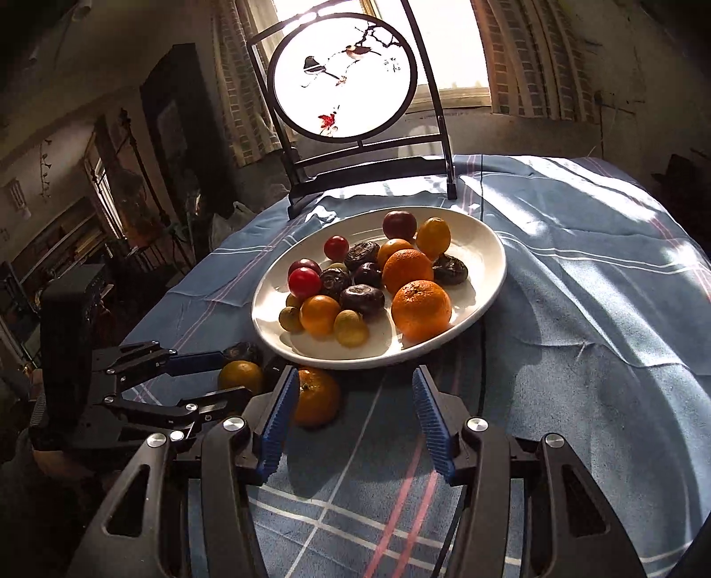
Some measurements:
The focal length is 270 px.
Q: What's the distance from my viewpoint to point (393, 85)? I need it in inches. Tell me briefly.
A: Approximately 15.7 in.
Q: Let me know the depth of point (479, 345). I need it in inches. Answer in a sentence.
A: It's 7.5 in away.
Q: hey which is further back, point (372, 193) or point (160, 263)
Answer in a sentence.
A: Point (160, 263) sits farther back.
